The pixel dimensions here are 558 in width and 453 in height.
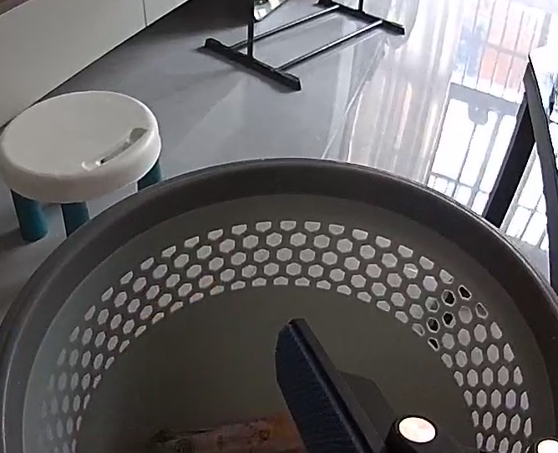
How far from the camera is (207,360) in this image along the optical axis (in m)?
0.342

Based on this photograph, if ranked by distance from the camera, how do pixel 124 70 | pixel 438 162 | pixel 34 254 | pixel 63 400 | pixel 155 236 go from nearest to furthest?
pixel 63 400 < pixel 155 236 < pixel 34 254 < pixel 438 162 < pixel 124 70

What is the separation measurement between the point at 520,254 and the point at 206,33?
1.409 m

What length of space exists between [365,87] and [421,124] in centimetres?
19.8

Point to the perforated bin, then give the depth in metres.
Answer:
(296, 211), 0.301 metres

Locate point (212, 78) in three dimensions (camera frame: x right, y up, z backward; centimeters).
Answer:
(-16.3, 38.2, -128.8)

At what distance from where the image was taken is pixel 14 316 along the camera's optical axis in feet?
0.639

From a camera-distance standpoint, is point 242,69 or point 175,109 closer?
point 175,109

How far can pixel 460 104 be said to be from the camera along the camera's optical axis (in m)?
1.354

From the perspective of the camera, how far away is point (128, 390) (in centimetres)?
29.7

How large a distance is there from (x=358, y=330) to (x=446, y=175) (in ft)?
2.806

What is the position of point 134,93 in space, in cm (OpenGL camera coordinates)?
(-35.2, 33.4, -121.4)

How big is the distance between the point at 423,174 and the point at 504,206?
0.526 meters

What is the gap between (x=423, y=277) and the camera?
0.299 meters

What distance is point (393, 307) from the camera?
32.3cm

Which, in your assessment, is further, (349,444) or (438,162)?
(438,162)

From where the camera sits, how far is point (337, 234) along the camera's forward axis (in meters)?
0.309

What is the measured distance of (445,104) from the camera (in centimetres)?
133.8
